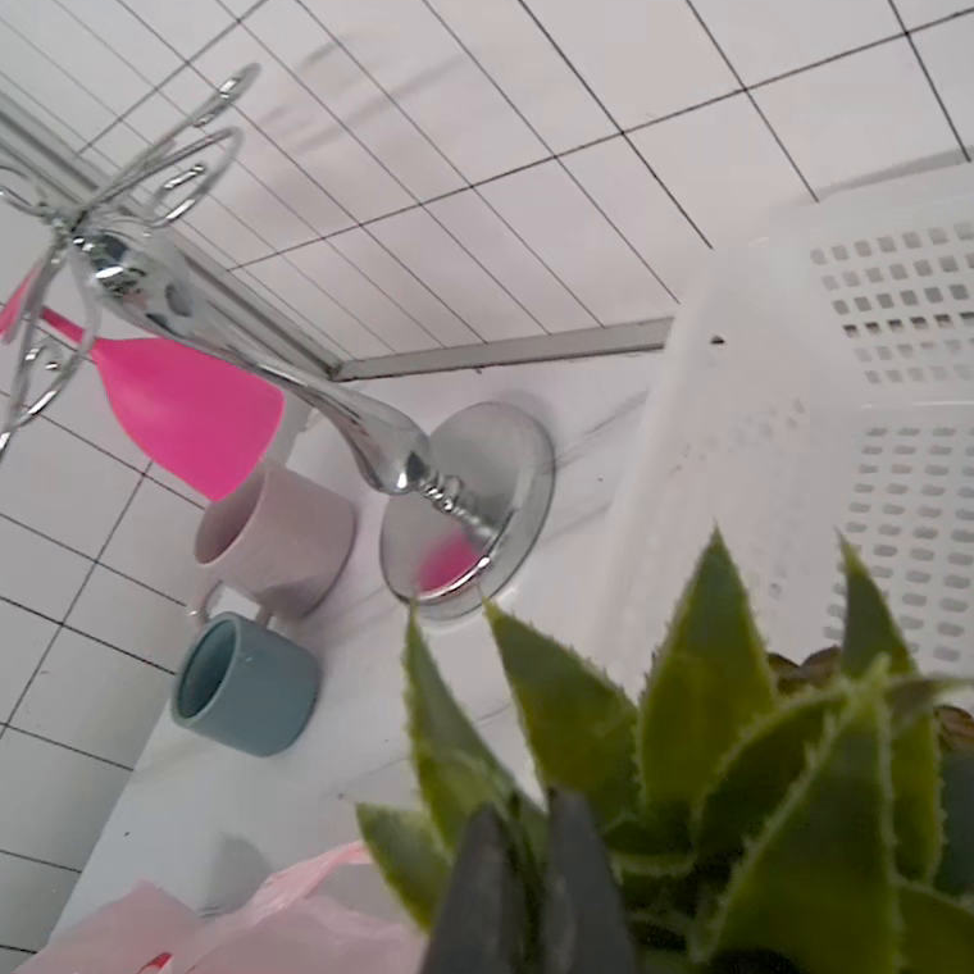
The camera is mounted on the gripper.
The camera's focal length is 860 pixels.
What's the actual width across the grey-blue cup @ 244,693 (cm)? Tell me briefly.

In reality, the grey-blue cup @ 244,693 is 9.9 centimetres wide.

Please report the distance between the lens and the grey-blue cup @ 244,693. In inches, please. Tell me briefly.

From the viewpoint of this photo, the grey-blue cup @ 244,693 is 22.6 inches away.

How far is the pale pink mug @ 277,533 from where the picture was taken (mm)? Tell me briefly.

The range from the camera to the pale pink mug @ 277,533 is 646 millimetres.

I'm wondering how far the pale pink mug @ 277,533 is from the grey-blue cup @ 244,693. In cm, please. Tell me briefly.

distance from the grey-blue cup @ 244,693 to the pale pink mug @ 277,533 is roughly 11.2 centimetres

